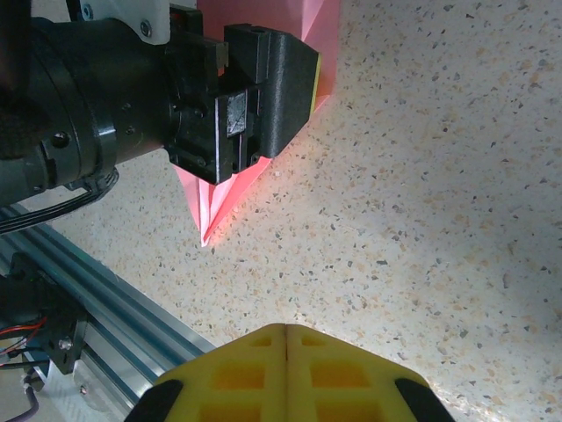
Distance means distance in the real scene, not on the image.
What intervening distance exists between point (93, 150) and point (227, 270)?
0.444ft

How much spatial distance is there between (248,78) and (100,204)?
266 mm

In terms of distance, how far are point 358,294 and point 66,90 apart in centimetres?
15.8

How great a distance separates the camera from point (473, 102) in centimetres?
15.9

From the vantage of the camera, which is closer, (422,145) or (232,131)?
(232,131)

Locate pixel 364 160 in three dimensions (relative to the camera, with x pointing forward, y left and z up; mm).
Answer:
(188, -45, 30)

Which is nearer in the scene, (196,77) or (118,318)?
(196,77)

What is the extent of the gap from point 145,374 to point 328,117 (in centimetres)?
25.3

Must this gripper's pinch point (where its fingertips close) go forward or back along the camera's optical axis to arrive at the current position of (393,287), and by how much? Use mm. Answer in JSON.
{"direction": "forward", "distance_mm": 81}

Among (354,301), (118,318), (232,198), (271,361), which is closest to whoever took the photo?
(271,361)

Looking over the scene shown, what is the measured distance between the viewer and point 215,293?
24.6 centimetres

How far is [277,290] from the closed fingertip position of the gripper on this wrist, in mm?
123

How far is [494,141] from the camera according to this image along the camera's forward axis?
153 mm

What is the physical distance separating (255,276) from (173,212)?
0.325 ft

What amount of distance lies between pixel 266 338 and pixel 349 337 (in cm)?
11.7

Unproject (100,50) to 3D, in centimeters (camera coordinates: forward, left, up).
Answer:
(12.4, 6.6, 6.0)

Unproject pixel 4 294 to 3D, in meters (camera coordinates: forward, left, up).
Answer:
(0.355, 0.290, -0.083)

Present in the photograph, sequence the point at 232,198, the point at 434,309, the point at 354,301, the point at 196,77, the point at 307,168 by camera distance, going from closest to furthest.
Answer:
1. the point at 196,77
2. the point at 434,309
3. the point at 354,301
4. the point at 307,168
5. the point at 232,198

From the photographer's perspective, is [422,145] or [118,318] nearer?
[422,145]

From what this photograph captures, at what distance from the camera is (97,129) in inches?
4.81

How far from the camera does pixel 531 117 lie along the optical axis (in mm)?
146

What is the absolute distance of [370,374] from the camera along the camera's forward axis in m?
0.065

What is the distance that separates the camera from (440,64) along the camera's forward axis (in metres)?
0.168

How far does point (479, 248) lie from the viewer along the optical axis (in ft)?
0.504

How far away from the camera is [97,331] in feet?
1.100

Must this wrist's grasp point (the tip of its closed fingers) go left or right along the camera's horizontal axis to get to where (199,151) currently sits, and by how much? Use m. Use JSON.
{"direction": "left", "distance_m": 0.038}

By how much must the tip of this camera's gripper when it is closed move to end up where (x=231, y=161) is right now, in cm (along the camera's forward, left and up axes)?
(6.5, 2.5, 5.9)
